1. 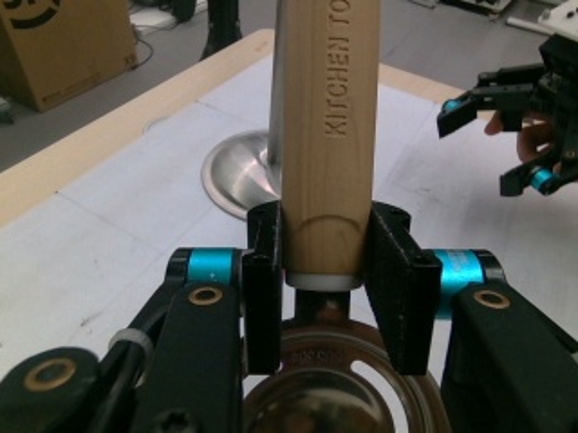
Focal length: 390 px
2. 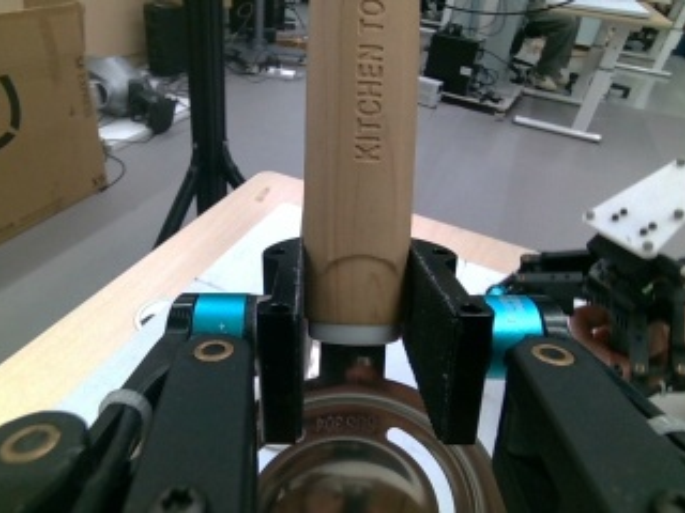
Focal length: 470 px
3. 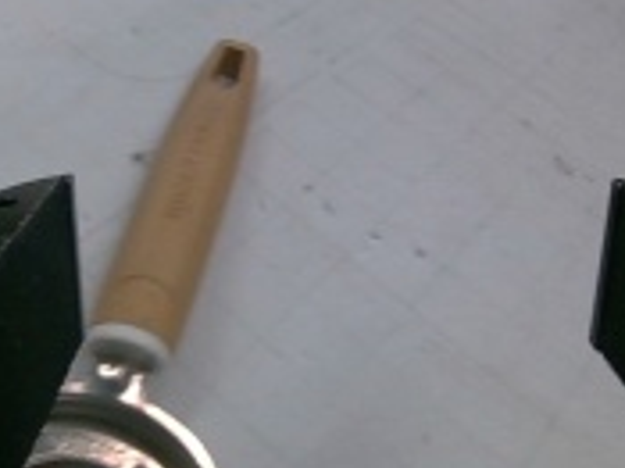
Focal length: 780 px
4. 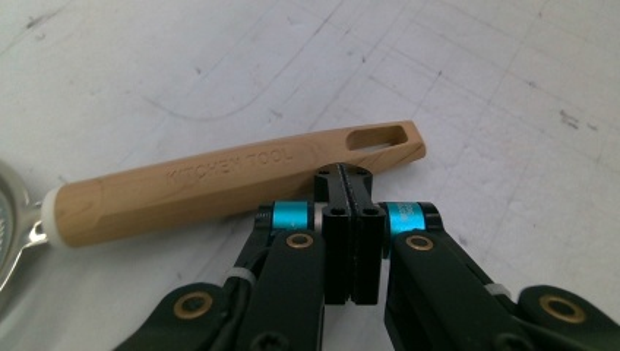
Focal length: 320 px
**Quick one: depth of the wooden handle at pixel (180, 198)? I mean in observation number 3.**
0.201 meters

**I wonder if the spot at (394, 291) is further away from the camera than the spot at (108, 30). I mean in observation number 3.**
No

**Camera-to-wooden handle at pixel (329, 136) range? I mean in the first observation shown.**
0.094 meters

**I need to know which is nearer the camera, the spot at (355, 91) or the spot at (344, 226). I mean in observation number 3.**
The spot at (344, 226)

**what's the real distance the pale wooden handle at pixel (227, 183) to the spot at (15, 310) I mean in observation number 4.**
0.077 meters

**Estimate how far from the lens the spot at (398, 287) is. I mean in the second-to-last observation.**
0.226 meters

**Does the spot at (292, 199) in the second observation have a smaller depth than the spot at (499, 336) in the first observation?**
No

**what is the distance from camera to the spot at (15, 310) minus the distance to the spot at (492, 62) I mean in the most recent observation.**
-0.041 meters

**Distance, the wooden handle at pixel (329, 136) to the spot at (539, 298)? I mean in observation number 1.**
0.318 meters

